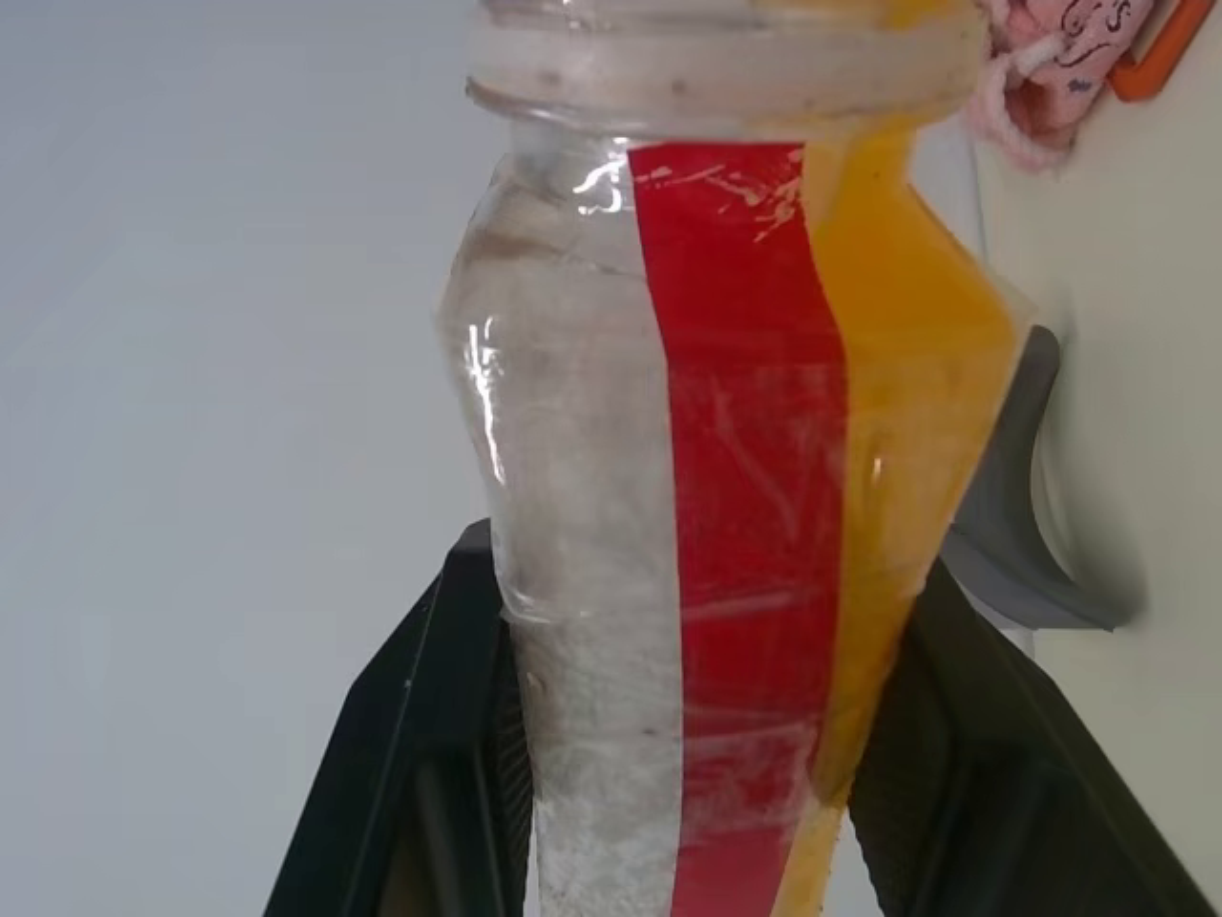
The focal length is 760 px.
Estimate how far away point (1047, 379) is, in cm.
43.9
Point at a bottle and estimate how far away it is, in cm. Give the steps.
Position in the image: (711, 549)
Opposite edges: (480, 458), (976, 458)
Span in pixels = 976 - 480 = 496 px
True span ~ 4.0 cm
Depth = focal length * true span / span in pixels = 760 * 4.0 / 496 = 6.1 cm
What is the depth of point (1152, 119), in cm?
35.2
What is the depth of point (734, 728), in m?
0.07
